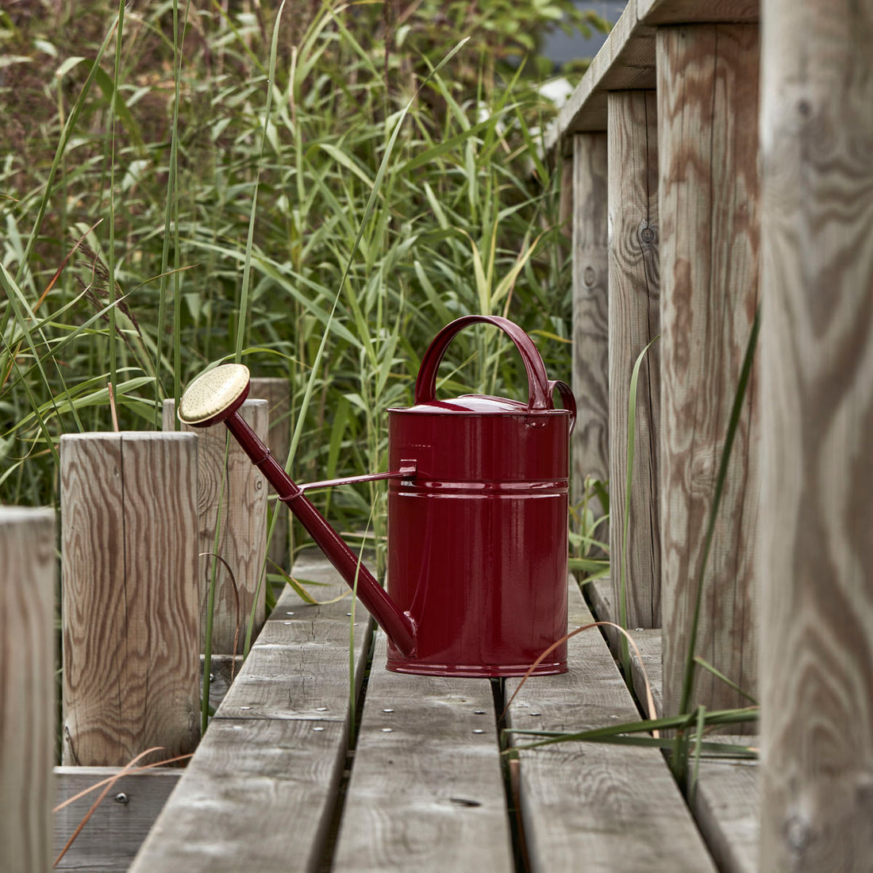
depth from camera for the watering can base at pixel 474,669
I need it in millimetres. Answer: approximately 2175 mm
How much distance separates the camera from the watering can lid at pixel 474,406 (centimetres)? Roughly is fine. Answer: approximately 219 cm
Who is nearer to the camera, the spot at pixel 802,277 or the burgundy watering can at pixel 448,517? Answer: the spot at pixel 802,277
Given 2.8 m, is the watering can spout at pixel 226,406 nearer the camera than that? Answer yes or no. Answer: yes
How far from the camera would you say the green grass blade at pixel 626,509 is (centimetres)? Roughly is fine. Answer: approximately 210 cm
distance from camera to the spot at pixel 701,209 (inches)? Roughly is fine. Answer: approximately 76 in
